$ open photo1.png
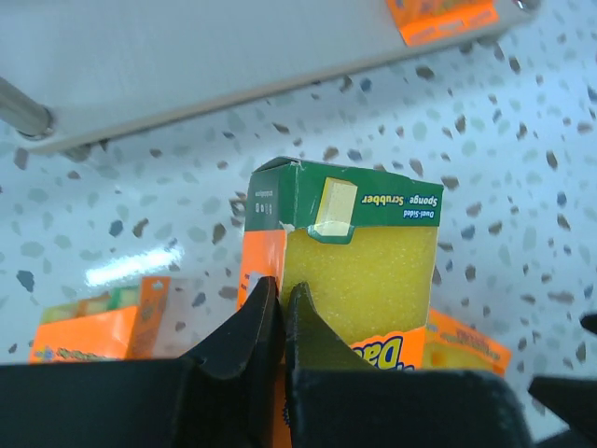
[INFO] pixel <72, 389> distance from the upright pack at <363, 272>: 0.124 metres
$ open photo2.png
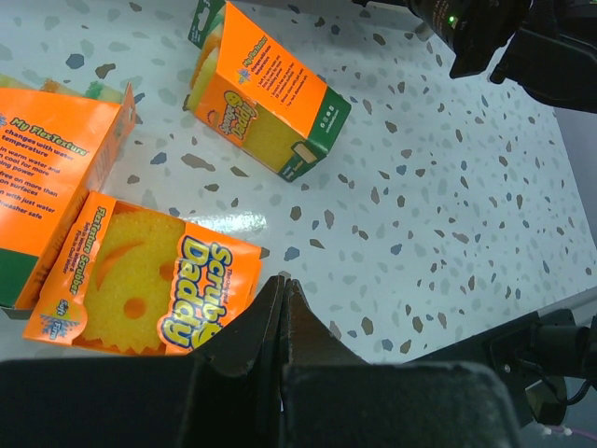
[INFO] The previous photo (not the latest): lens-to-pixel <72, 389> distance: 0.032 metres
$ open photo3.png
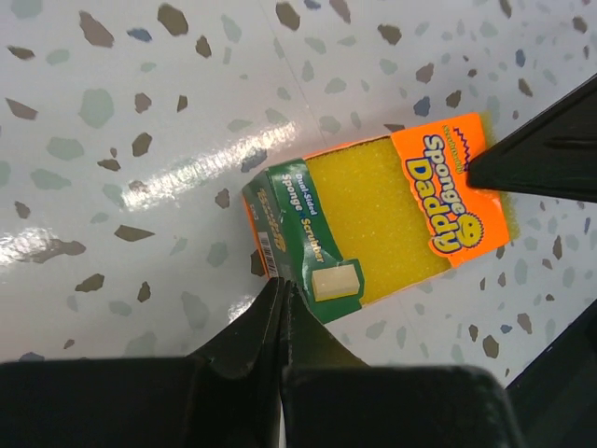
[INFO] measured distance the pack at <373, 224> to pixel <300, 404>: 0.133 metres
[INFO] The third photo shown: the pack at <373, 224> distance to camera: 0.160 metres
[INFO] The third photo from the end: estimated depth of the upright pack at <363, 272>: 0.148 metres
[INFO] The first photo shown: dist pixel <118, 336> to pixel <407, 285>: 0.212 metres
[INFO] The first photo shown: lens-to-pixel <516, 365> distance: 0.369 metres
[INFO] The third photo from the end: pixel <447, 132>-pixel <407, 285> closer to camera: pixel <407, 285>
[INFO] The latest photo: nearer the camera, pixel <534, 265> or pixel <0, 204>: pixel <0, 204>
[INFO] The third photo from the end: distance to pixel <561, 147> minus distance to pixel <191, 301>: 0.071 metres
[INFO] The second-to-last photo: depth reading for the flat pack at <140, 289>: 0.253 metres
